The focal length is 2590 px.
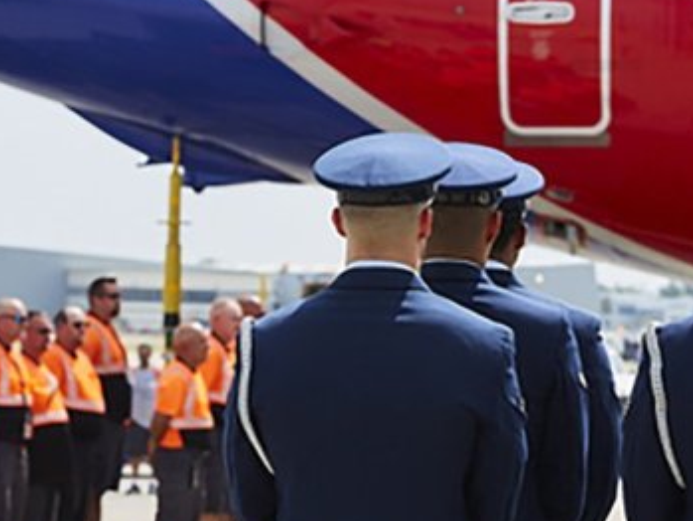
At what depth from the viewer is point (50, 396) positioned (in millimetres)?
14147

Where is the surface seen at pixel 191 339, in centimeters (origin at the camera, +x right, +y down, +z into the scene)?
(-84, 42, 1413)

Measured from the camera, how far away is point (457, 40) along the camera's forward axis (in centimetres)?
1300

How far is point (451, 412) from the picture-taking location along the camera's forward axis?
4.84 metres

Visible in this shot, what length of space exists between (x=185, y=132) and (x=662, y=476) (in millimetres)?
8805

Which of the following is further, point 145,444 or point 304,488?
point 145,444

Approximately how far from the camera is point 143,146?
47.4ft

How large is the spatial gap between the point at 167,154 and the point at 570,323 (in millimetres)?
8515

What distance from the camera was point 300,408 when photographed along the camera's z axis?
16.1 feet

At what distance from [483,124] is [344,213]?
8148 millimetres

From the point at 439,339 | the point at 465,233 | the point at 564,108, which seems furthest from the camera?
the point at 564,108

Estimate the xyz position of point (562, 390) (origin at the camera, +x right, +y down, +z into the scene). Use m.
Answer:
(0.47, 0.28, 5.65)

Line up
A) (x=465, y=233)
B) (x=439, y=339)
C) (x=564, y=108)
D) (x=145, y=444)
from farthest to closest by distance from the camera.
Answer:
1. (x=145, y=444)
2. (x=564, y=108)
3. (x=465, y=233)
4. (x=439, y=339)

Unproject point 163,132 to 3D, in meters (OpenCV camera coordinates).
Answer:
(-0.98, -0.69, 14.03)

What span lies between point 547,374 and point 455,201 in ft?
1.47

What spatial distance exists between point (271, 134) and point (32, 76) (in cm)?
134

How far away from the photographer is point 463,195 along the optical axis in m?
5.80

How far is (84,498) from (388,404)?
9.85 meters

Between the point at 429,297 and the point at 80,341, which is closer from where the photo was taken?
the point at 429,297

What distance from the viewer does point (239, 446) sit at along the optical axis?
5.09 m

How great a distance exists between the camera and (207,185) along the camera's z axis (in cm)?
1470

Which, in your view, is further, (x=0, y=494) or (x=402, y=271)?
(x=0, y=494)

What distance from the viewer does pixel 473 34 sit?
13.0 metres
